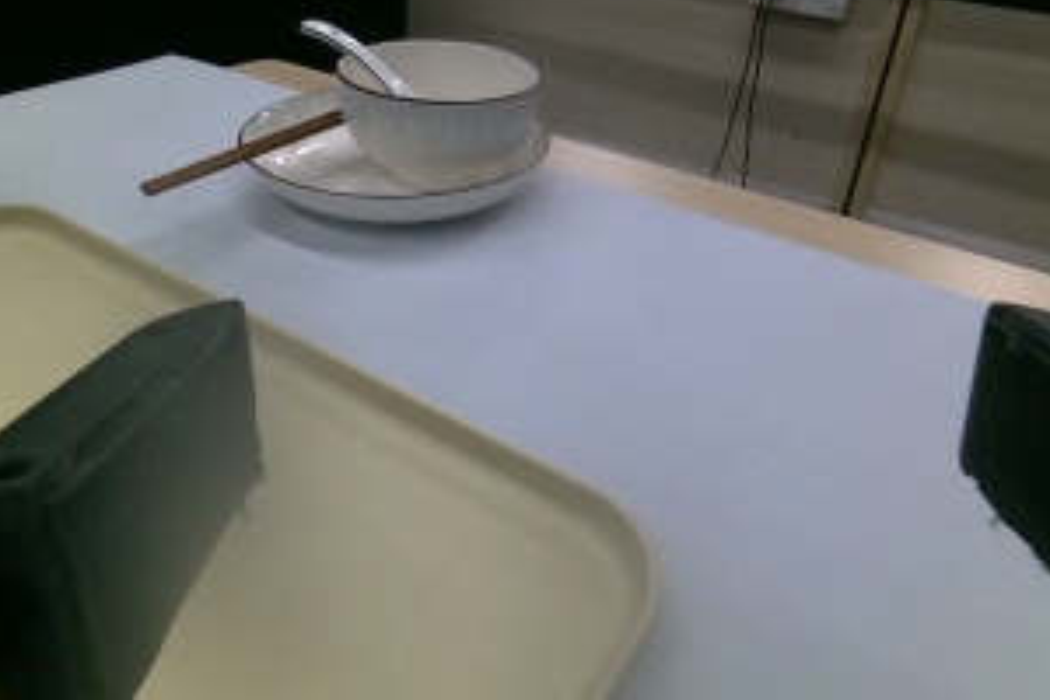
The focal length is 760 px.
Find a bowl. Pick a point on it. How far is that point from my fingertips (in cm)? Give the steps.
Where the fingertips would meet: at (598, 323), depth ~ 11.2 cm
Bowl: at (442, 138), depth ~ 39.4 cm
Ahead = object depth - fingertip depth = 39.4 - 11.2 = 28.2 cm
Right of the fingertips ~ -5.8 cm
Down from the fingertips ~ -7.9 cm
Total distance = sqrt(ahead**2 + right**2 + down**2) = sqrt(28.2**2 + (-5.8)**2 + (-7.9)**2) = 29.9 cm
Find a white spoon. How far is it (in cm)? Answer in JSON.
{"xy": [313, 26], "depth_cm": 43.7}
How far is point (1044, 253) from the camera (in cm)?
140.9
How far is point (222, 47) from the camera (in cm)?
112.3
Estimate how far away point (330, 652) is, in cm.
20.3
